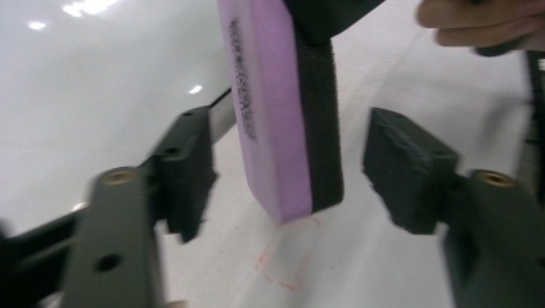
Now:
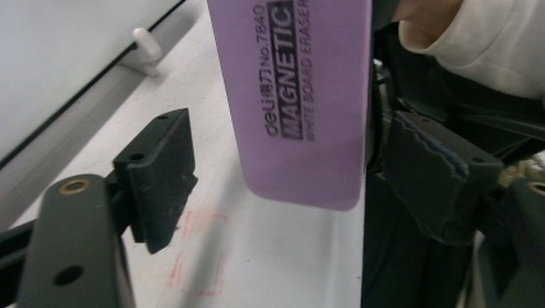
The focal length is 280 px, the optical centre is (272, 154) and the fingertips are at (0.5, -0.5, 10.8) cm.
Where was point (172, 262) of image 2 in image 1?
[262, 249]
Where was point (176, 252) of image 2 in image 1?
[268, 242]
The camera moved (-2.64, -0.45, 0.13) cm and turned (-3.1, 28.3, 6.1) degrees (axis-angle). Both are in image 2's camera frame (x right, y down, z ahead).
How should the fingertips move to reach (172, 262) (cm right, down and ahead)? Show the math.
Match in image 1: (262, 249)
Lens distortion: small
With the camera's turn undone = (262, 249) rotated by (3.1, -28.3, -6.1) degrees = (122, 253)
Parallax in x = 122 - 172 = -50 px
Pixels from centre = 122 - 272 = -150 px
Depth = (focal length * move right - pixels from centre * move ahead) / parallax = (280 * (-2.64) - (-150) * 0.13) / (-50) = (-739.2 - (-19.5)) / (-50) = -719.7 / (-50) = 14.4 cm
Right of the camera = (x - centre x) * depth / focal length = (172 - 272) * 14.4 / 280 = -5.1 cm
Down from the camera = (y - centre y) * depth / focal length = (262 - 154) * 14.4 / 280 = 5.6 cm
Offset = (right, down, depth) - fingertips = (-5.1, 5.6, 14.4) - (0.5, -0.5, 10.8) = (-5.6, 6.1, 3.6) cm
Between the fingers? no
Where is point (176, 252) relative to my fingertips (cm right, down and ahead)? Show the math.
Match in image 1: (268, 242)
Lens distortion: small
With the camera's turn undone = (268, 242) rotated by (3.1, -28.3, -6.1) degrees = (128, 244)
Parallax in x = 128 - 176 = -48 px
Pixels from centre = 128 - 272 = -144 px
Depth = (focal length * move right - pixels from centre * move ahead) / parallax = (280 * (-2.64) - (-144) * 0.13) / (-48) = (-739.2 - (-18.72)) / (-48) = -720.48 / (-48) = 15.0 cm
Right of the camera = (x - centre x) * depth / focal length = (176 - 272) * 15.0 / 280 = -5.1 cm
Down from the camera = (y - centre y) * depth / focal length = (252 - 154) * 15.0 / 280 = 5.2 cm
Offset = (right, down, depth) - fingertips = (-5.1, 5.2, 15.0) - (0.5, -0.5, 10.8) = (-5.6, 5.7, 4.2) cm
Between the fingers? no
